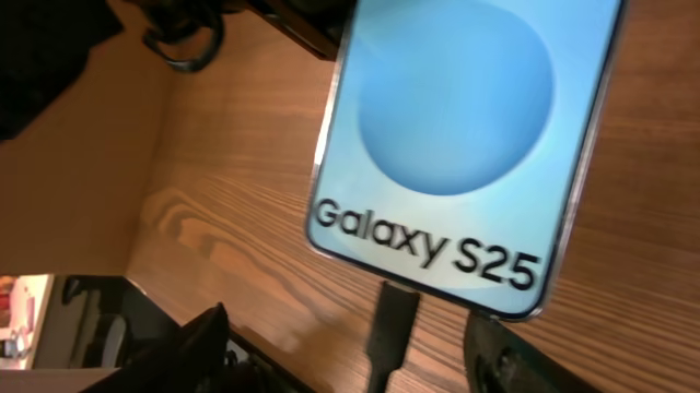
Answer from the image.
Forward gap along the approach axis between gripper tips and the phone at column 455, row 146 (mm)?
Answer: 18 mm.
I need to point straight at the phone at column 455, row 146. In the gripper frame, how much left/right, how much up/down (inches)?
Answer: Right 1.1 in; up 1.7 in.
